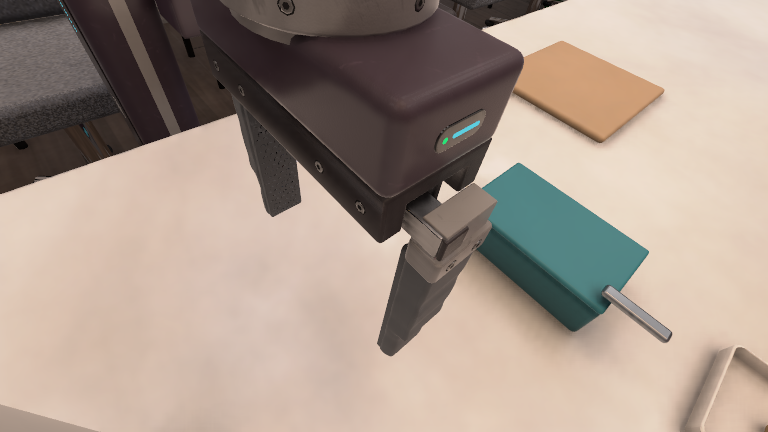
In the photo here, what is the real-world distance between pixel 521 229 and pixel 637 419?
16.2 centimetres

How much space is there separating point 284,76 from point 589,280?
10.91 inches

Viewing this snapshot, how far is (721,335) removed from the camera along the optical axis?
30.9 cm

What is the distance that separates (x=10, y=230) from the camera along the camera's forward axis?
303mm

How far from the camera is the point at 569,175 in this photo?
16.77 inches

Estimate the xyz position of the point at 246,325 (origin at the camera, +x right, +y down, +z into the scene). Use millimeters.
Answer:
(-108, 86, 272)

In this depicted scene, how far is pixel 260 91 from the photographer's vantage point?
117 mm

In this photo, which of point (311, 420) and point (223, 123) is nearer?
point (311, 420)

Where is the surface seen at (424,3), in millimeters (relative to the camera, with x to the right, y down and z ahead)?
(10, -53, 87)

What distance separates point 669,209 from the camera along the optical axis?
0.406 m

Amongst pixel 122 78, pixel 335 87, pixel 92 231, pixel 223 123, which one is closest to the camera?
pixel 335 87

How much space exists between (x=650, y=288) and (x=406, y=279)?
32.7cm

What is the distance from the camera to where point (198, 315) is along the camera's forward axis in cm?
27.3

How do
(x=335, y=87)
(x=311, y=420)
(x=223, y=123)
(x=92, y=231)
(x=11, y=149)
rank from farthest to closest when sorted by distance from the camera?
(x=11, y=149) > (x=223, y=123) > (x=92, y=231) > (x=311, y=420) > (x=335, y=87)

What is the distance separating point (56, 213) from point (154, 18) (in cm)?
34.4

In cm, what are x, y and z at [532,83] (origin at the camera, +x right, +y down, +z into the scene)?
(22.9, -20.5, 53.6)

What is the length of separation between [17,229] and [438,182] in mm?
393

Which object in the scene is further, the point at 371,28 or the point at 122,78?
the point at 122,78

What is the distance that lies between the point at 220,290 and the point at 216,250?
0.041 m

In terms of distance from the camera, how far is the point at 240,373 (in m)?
0.250

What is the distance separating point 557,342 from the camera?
0.289 m

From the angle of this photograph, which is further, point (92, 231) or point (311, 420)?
point (92, 231)

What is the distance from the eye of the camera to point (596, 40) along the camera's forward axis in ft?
2.289
